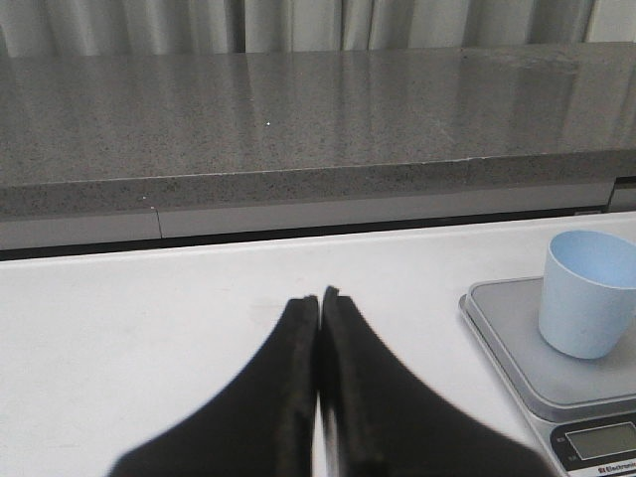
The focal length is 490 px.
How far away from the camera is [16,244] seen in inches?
22.18

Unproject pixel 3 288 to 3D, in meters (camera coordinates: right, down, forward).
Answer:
(-0.335, 0.077, 0.521)

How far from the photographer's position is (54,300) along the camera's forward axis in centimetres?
50.6

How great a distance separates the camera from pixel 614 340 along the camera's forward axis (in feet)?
1.235

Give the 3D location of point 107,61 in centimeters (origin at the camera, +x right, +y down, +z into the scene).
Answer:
(-43.5, -32.0, 101.2)

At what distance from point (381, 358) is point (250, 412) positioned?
0.028 meters

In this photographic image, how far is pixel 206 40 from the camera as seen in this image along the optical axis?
3.573 ft

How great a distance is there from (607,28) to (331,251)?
40.49 inches

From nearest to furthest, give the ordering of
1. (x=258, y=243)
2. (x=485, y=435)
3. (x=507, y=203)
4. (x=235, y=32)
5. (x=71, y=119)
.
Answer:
(x=485, y=435) < (x=258, y=243) < (x=507, y=203) < (x=71, y=119) < (x=235, y=32)

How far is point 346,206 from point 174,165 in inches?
8.25

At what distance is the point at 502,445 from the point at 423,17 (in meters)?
1.219

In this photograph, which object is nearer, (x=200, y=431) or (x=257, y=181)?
(x=200, y=431)

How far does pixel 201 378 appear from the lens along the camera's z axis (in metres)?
0.419

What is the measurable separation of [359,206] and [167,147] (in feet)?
0.822

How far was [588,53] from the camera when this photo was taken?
1.090m

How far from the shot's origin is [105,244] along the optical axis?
58.0cm

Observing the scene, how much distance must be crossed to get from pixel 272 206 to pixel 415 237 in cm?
18.3

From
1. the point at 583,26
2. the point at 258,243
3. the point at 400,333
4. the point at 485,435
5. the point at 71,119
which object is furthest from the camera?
the point at 583,26

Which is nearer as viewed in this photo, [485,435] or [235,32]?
[485,435]

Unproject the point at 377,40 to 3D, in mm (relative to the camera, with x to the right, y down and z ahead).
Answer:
(134, -405, 1125)

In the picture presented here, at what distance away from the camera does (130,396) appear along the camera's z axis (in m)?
0.404

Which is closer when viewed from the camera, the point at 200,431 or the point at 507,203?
the point at 200,431

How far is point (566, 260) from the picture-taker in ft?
1.301
